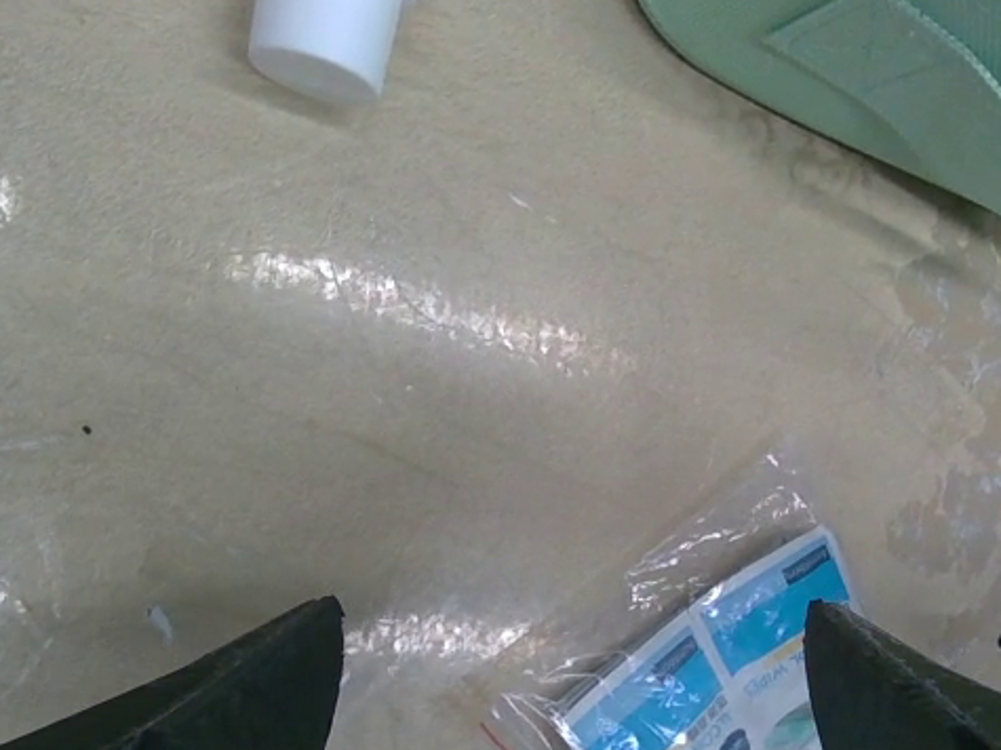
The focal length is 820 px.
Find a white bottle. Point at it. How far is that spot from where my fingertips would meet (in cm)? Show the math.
Where the fingertips would meet: at (570, 616), depth ≈ 14.8 cm
White bottle: at (323, 22), depth ≈ 14.8 cm
Ahead = object depth - fingertip depth = 14.8 - 14.8 = 0.0 cm
Right of the fingertips ≈ -4.5 cm
Down from the fingertips ≈ -10.8 cm
Total distance = sqrt(ahead^2 + right^2 + down^2) = sqrt(0.0^2 + (-4.5)^2 + (-10.8)^2) = 11.7 cm
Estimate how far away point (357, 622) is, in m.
0.190
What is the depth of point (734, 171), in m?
0.230
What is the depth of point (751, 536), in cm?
24.8
